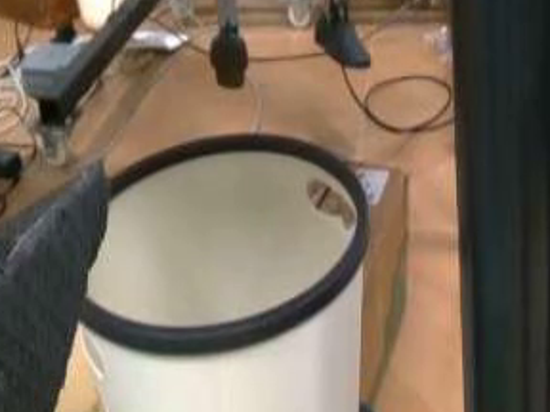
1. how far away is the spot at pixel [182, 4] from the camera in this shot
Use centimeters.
Roughly 208.4 cm from the viewpoint.
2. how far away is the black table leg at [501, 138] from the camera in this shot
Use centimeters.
Roughly 27.5 cm from the viewpoint.
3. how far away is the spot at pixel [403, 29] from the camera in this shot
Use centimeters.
Roughly 194.8 cm from the viewpoint.
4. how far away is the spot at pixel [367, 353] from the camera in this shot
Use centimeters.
Roughly 84.4 cm from the viewpoint.
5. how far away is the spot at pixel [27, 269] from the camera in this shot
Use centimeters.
Roughly 8.6 cm from the viewpoint.
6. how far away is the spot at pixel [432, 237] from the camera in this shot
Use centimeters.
Roughly 118.6 cm from the viewpoint.
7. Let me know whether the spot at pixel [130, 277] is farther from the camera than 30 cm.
yes
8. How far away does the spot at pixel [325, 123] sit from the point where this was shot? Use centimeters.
I'd estimate 155.3 cm.
